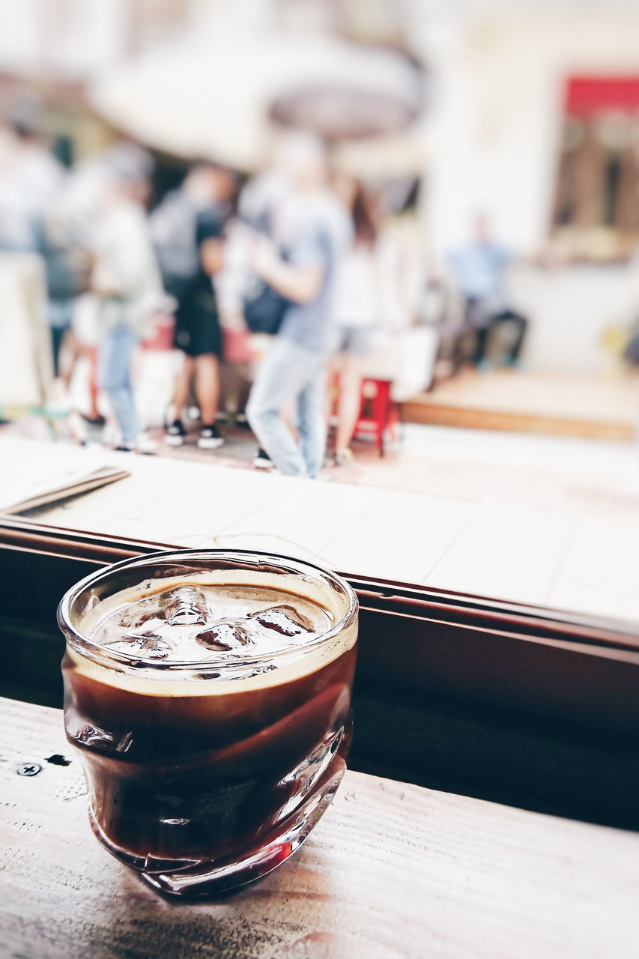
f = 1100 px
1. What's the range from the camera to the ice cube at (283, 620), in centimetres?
33.3 cm
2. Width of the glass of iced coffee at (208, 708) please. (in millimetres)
81 mm
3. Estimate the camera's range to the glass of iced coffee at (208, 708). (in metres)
0.298 m
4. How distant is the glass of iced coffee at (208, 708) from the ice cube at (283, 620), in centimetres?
4.4 cm
